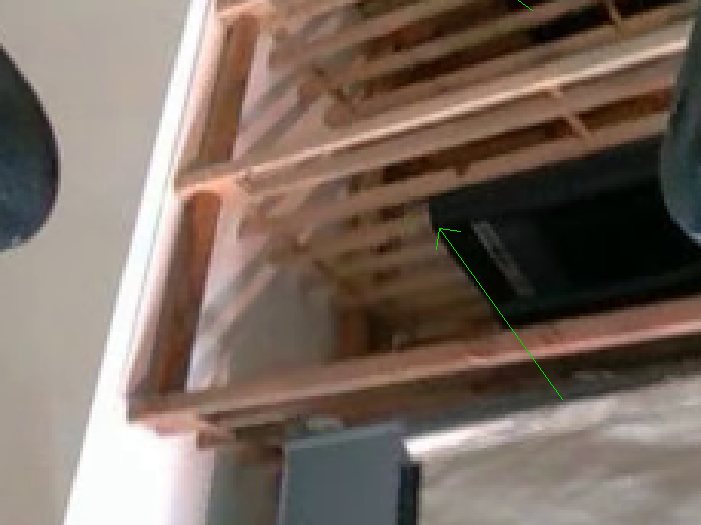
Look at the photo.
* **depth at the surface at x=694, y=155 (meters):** 0.090
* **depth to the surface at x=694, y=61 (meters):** 0.094
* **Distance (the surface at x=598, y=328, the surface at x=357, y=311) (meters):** 0.402
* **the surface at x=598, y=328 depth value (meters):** 0.496
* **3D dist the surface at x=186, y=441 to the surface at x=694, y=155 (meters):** 0.657
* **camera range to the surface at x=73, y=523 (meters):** 0.624
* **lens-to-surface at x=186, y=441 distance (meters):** 0.715
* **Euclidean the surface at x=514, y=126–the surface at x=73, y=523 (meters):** 0.388
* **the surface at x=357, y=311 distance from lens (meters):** 0.879
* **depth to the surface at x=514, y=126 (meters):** 0.659
